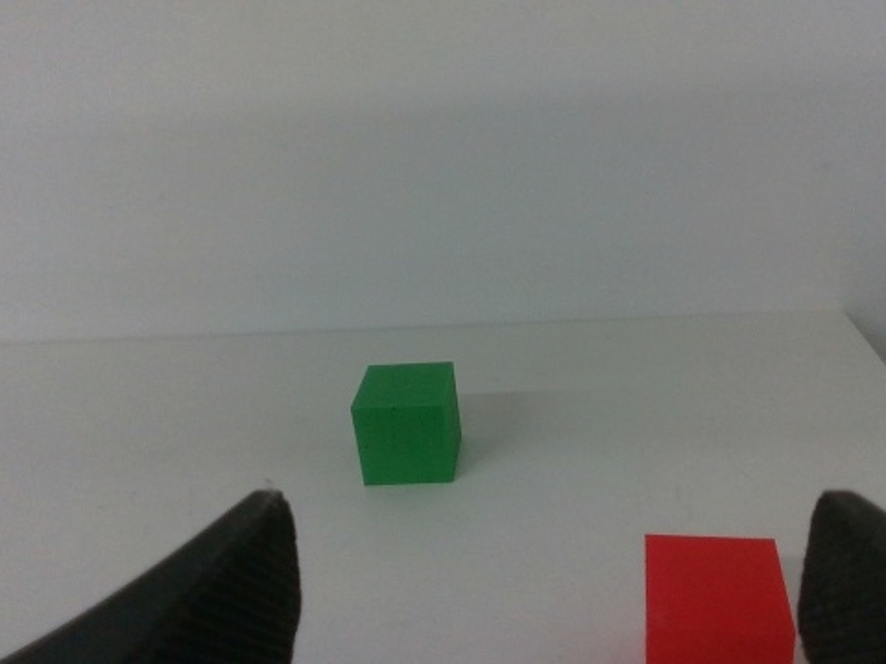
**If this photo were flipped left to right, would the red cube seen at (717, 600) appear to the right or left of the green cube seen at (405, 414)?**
left

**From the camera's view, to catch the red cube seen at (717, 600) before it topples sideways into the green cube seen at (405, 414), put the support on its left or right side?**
left

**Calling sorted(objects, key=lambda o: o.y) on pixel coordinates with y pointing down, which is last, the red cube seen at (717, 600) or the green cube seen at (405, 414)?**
the red cube

